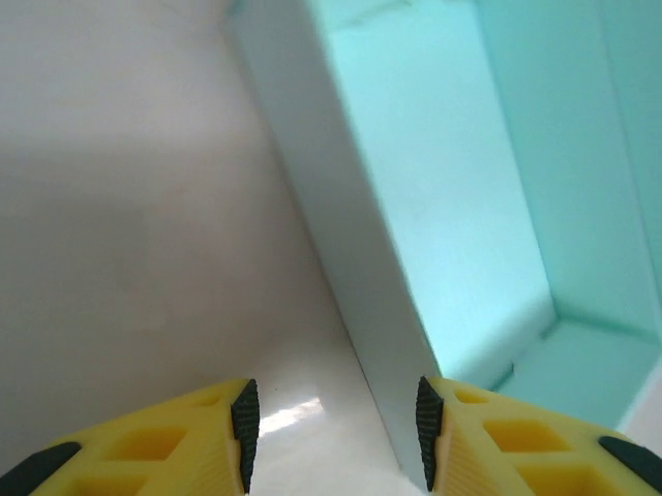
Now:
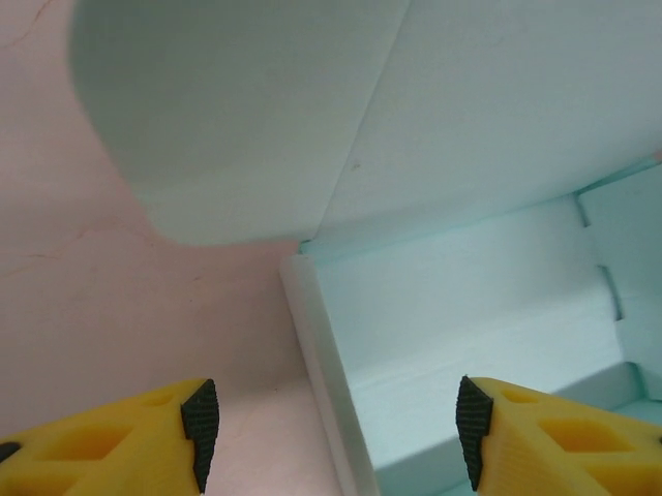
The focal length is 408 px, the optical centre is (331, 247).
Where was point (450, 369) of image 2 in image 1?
[435, 181]
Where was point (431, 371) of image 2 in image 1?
[417, 177]
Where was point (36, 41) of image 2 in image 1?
out of view
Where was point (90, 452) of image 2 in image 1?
on the gripper
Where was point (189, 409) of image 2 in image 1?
on the gripper
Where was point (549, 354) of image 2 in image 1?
[519, 194]
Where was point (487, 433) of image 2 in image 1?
on the gripper
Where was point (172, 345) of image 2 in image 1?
[83, 30]
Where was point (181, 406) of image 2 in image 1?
on the gripper
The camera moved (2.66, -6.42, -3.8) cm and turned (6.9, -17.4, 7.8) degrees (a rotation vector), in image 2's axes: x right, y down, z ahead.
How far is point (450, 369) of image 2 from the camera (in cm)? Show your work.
In image 1: (435, 181)
Lens distortion: small
Without the rotation = (435, 181) rotated by (-6.9, 17.4, -7.8) degrees = (571, 201)
Disparity in y = 201 − 369 = -168 px
Pixels from centre = 201 − 247 = -46 px
Depth = (focal length × move down − pixels from centre × move ahead) / disparity = (408 × (-6.42) − (-46) × (-3.8)) / (-168) = (-2619.36 − 174.8) / (-168) = -2794.16 / (-168) = 16.6 cm
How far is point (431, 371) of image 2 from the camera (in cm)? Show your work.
In image 1: (417, 177)
Lens distortion: small
Without the rotation = (417, 177) rotated by (-6.9, 17.4, -7.8) degrees = (548, 201)
Disparity in y = 201 − 371 = -170 px
Pixels from centre = 201 − 247 = -46 px
Depth = (focal length × move down − pixels from centre × move ahead) / disparity = (408 × (-6.42) − (-46) × (-3.8)) / (-170) = (-2619.36 − 174.8) / (-170) = -2794.16 / (-170) = 16.4 cm
